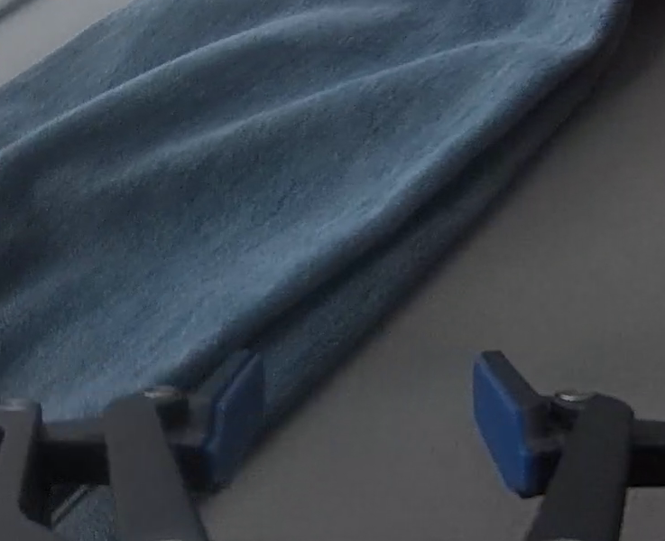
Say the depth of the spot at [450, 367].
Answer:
~171 millimetres
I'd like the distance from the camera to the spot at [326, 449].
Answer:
~167 millimetres
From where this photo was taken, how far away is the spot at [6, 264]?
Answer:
~205 millimetres
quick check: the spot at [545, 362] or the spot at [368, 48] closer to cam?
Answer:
The spot at [545, 362]
